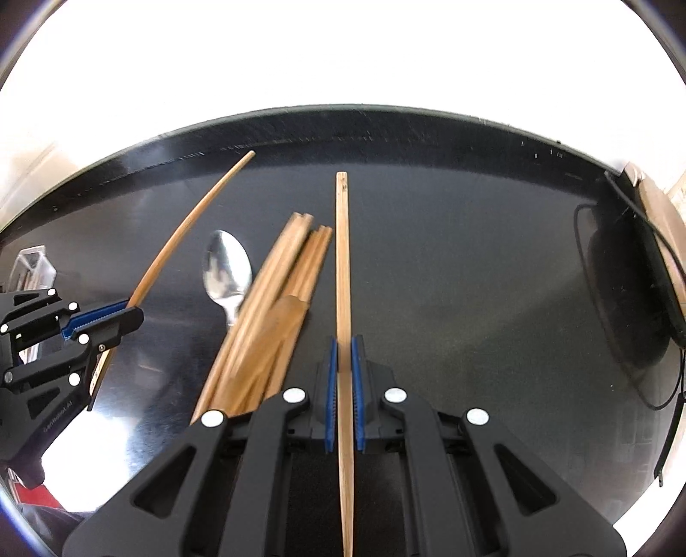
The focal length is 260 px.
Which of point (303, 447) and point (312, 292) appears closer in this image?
point (303, 447)

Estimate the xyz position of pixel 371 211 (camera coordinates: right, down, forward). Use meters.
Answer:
(0.022, -0.058, 0.201)

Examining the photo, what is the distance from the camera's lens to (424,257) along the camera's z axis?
0.599 feet

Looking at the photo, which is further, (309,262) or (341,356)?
(309,262)

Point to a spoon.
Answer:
(227, 268)

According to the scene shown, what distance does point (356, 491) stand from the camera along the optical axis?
11.8cm

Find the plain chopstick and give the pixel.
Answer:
(341, 257)

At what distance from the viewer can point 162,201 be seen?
0.22 metres

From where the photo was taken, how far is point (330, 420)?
0.07 meters

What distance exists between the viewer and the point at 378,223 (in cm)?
19.5

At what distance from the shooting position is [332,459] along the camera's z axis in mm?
128

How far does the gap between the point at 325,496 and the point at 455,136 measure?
33.3 cm

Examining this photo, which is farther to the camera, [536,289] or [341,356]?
[536,289]

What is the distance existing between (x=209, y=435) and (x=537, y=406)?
0.630 feet

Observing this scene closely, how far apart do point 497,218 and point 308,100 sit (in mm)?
219

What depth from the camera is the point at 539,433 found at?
4.85 inches

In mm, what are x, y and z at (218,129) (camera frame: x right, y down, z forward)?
(-136, -171, 228)

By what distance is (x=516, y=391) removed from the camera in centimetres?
13.9
